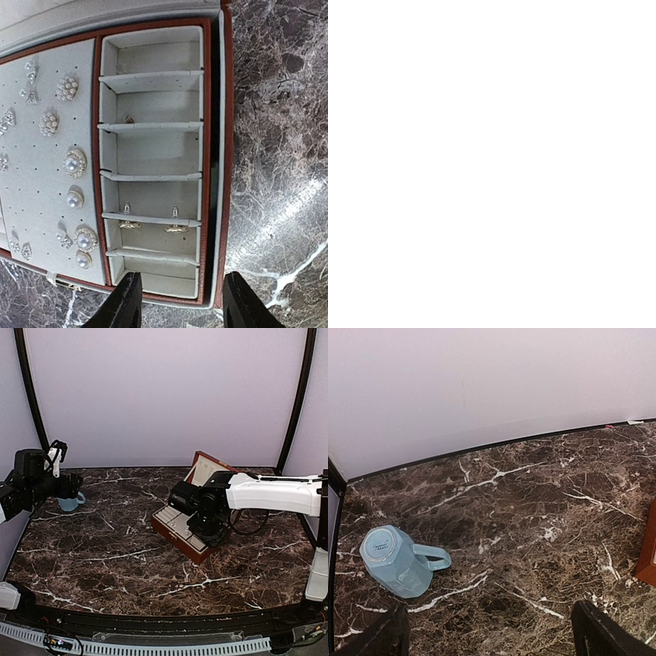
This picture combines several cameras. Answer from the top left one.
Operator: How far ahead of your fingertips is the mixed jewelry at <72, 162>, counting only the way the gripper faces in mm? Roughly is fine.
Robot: approx. 47 mm
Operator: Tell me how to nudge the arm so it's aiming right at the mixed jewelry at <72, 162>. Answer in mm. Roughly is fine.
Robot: left 61 mm, then up 36 mm
